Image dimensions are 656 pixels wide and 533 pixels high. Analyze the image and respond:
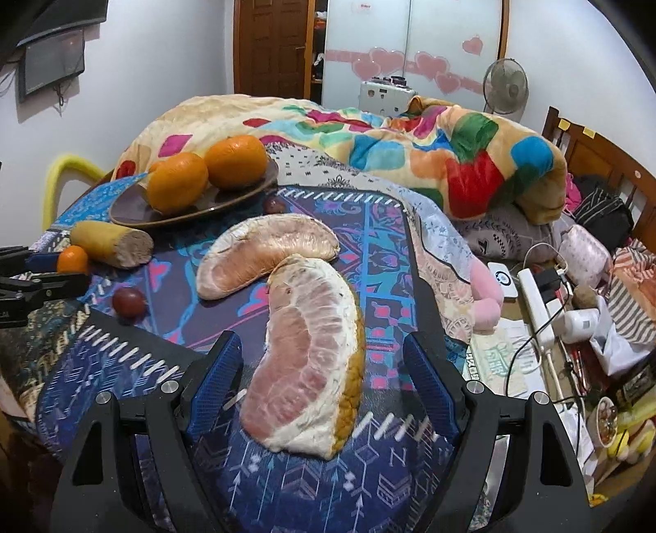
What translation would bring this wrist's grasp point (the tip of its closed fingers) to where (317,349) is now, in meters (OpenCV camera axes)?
(-0.002, -0.003, -0.023)

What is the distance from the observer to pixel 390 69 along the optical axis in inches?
55.99

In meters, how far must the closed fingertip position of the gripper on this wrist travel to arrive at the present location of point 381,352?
0.032

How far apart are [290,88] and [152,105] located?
4.676 feet

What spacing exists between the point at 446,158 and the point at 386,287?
1.538ft

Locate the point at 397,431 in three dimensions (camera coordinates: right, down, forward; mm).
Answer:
(36, 73, 96)

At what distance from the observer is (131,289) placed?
0.420 ft

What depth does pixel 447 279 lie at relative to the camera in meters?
0.385

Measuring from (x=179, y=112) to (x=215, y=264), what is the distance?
2.522ft

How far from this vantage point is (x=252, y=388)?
104 millimetres

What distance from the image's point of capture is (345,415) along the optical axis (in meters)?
0.092

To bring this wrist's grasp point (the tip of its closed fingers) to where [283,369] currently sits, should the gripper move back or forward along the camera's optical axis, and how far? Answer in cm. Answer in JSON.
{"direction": "back", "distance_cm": 2.4}

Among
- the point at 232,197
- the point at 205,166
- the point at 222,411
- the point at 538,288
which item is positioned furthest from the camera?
the point at 538,288

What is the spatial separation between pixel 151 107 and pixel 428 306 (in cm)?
201.7

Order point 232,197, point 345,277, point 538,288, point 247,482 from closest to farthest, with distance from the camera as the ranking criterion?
point 247,482
point 345,277
point 232,197
point 538,288

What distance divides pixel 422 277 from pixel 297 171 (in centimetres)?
18.6

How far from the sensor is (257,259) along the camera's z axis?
6.41 inches

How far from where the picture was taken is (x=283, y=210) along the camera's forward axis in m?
0.213

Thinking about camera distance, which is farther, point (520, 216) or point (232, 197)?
point (520, 216)

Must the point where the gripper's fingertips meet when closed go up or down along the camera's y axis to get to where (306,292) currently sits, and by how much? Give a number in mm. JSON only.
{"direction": "up", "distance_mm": 26}

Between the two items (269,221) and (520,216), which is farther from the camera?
(520,216)

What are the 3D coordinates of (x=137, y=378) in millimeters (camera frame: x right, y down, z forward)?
(-99, 58, 102)

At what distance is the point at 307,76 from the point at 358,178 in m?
1.905

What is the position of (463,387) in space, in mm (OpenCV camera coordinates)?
(48, 39, 69)

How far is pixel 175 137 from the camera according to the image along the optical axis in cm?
52.7

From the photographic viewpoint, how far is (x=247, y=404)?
3.92 inches

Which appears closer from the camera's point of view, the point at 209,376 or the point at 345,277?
the point at 209,376
